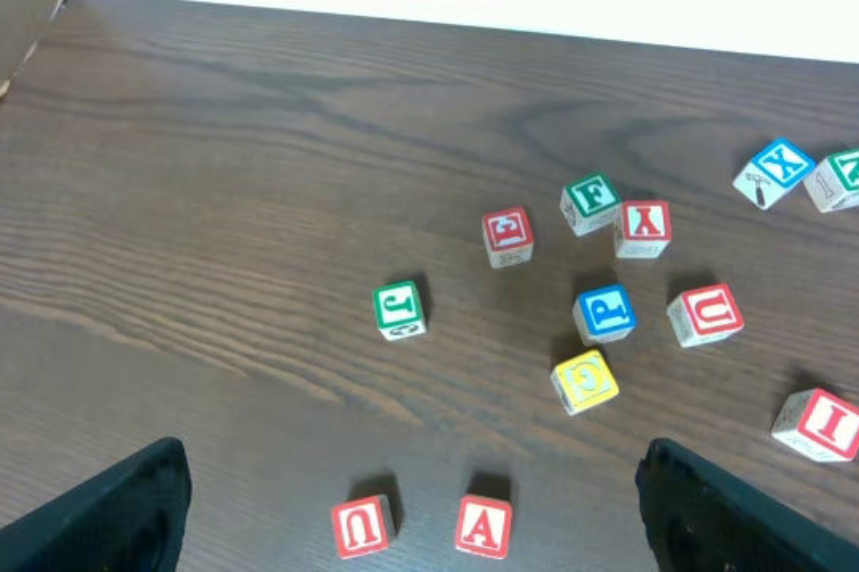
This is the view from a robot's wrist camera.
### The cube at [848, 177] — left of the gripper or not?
No.

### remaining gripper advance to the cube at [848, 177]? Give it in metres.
Estimated 0.267 m.

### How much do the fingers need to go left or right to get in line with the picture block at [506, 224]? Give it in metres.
0.068 m right, more or less.

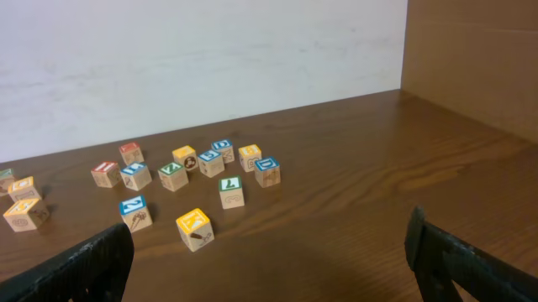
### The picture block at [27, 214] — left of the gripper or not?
Yes.

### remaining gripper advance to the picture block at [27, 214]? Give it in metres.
Estimated 0.209 m.

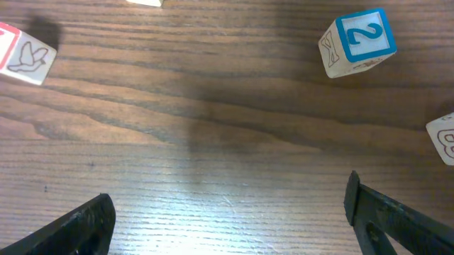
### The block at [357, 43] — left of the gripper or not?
No.

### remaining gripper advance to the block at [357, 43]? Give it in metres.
Estimated 0.072 m.

